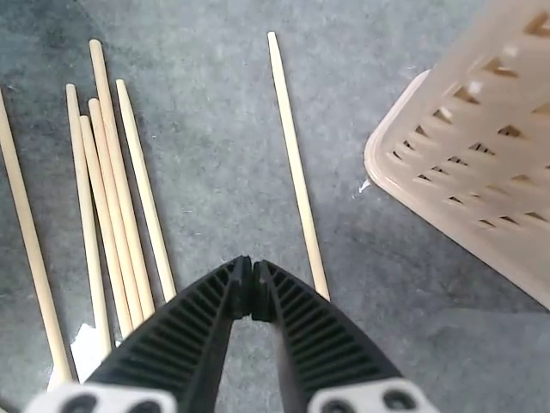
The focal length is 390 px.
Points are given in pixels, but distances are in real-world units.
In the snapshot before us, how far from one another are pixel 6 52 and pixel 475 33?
0.766ft

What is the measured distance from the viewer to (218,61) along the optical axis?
21.0 centimetres

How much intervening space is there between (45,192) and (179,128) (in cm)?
7.5

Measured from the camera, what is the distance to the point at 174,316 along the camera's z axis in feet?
0.327

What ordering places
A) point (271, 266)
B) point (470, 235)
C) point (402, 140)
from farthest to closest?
point (470, 235)
point (402, 140)
point (271, 266)

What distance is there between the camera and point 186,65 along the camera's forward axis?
0.209 meters

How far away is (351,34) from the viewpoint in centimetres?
21.2

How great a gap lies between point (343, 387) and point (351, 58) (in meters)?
0.178

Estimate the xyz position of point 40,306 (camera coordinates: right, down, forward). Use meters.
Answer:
(-0.119, 0.049, 0.190)

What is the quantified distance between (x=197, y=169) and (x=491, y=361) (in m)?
0.175

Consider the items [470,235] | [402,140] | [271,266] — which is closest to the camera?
[271,266]

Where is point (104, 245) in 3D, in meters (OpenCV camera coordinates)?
(-0.089, 0.019, 0.194)

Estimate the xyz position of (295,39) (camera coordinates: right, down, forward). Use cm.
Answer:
(0.6, -9.1, 21.2)

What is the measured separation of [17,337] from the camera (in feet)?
0.621

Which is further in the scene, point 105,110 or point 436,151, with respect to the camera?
point 105,110

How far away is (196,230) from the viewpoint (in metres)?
0.197

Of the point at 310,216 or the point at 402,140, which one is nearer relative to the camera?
the point at 402,140

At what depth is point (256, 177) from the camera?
0.201 metres

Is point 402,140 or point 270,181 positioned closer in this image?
point 402,140

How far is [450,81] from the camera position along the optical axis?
0.104 m

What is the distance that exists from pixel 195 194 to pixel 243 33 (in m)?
0.092

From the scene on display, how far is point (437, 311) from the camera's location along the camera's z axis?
0.193 m

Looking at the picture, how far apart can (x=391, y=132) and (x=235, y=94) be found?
0.088 metres
